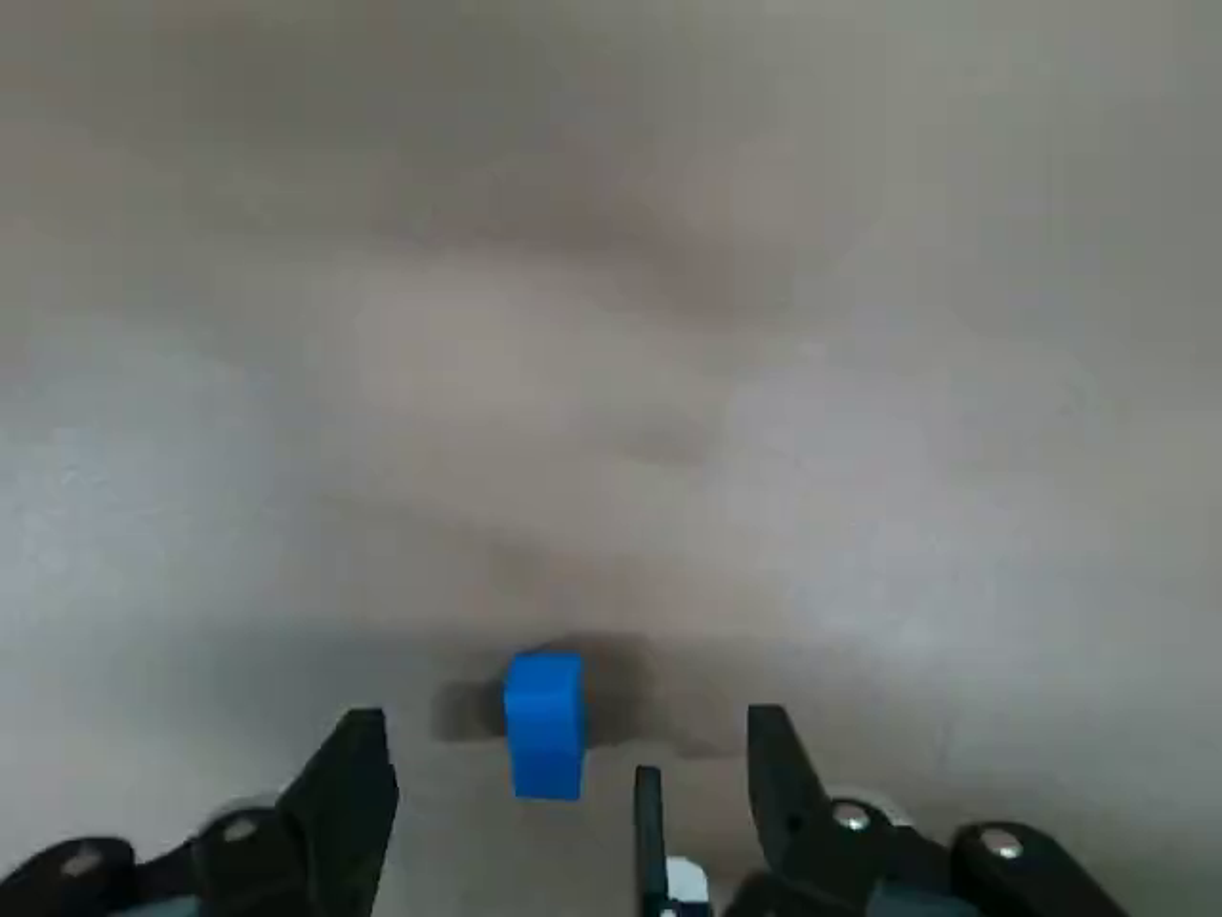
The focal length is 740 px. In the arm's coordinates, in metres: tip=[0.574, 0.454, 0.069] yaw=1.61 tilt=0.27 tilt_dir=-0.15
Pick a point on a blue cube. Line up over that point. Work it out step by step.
Blue cube: at (545, 711)
Going straight down, the gripper lands at: (594, 574)
Error right in the image ≈ -0.011 m
Error up in the image ≈ -0.027 m
Image right, in the arm's axes = (cos(yaw), sin(yaw)) = (cos(1.61), sin(1.61)) = (-0.039, 0.999)
Image up, in the arm's axes = (-sin(yaw), cos(yaw)) = (-0.999, -0.039)
Move = error right × image right + error up × image up = -0.011 × (-0.039, 0.999) + (-0.027) × (-0.999, -0.039) = (0.027, -0.010) m
Goal = tip + move = (0.574, 0.454) + (0.027, -0.010) = (0.601, 0.444) m
Distance to move = √(0.027² + (-0.010)²) = 0.029 m
Lined up to begin with (within 0.02 m)? 0.029 ≥ 0.02, so no
